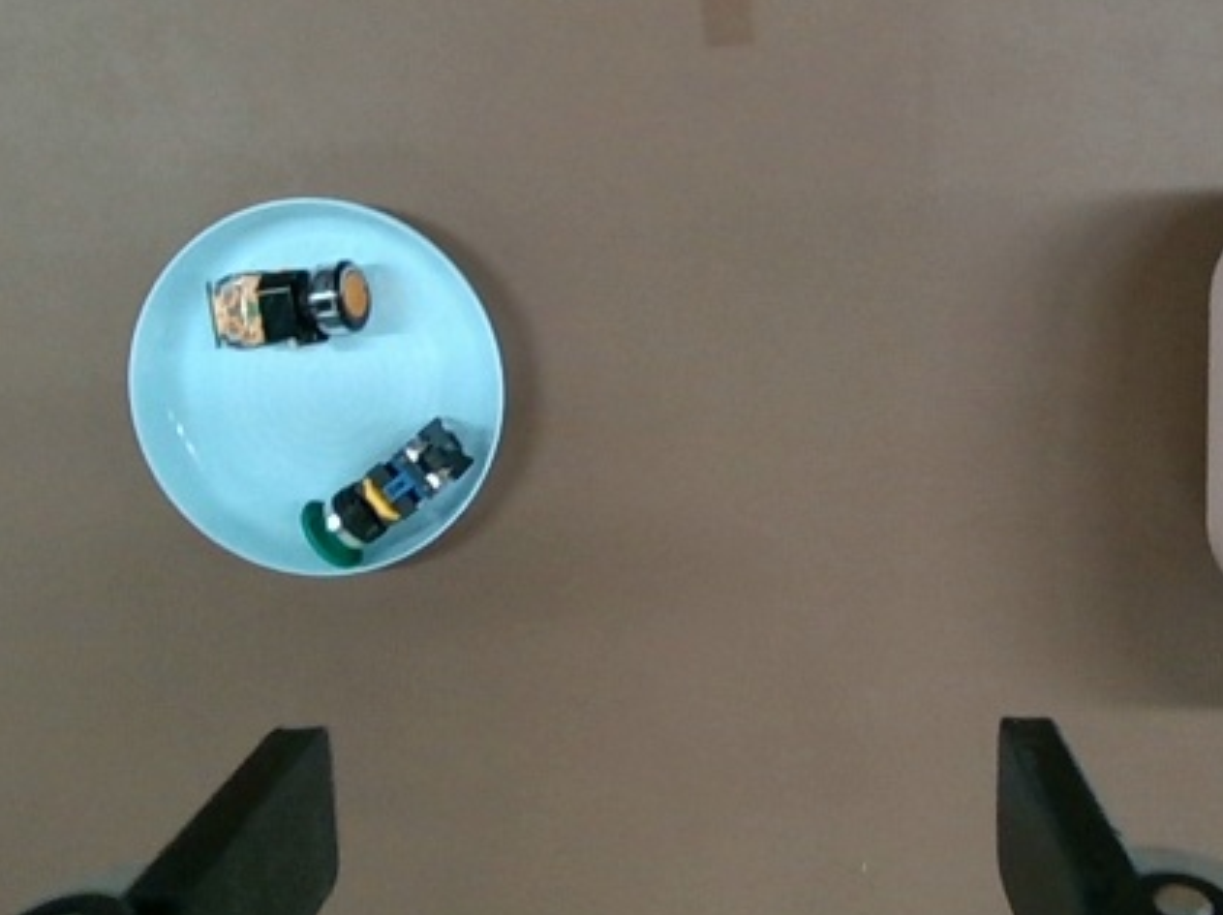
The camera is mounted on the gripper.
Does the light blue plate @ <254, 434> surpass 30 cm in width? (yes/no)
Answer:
No
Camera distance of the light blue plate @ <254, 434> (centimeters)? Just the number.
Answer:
56.9
